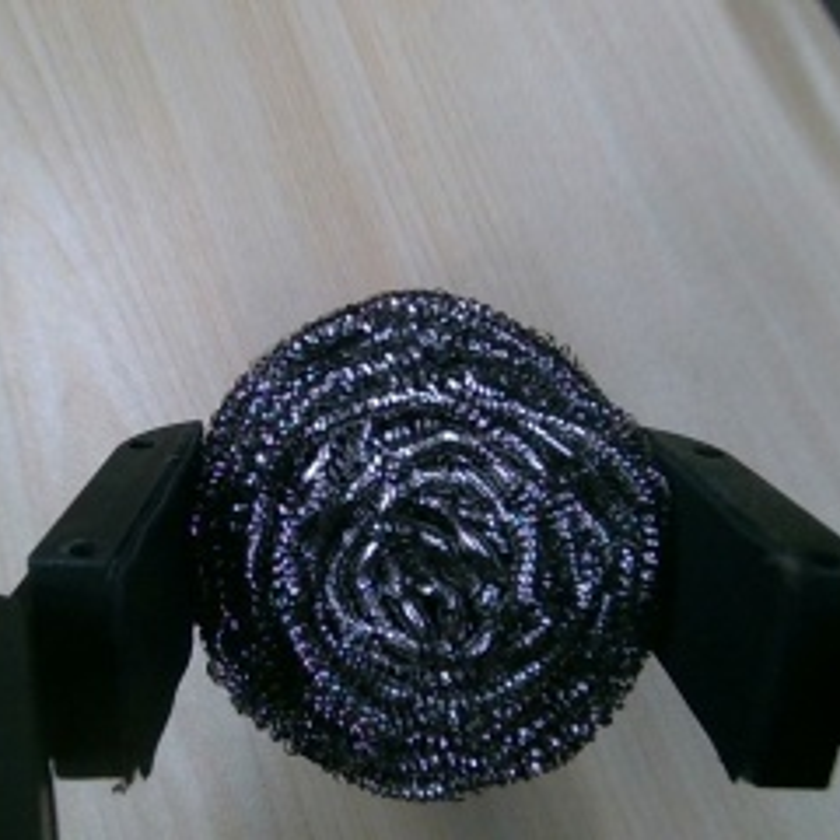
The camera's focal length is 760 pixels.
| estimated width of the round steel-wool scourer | 5.0 centimeters. |
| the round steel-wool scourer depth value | 7.5 centimeters. |
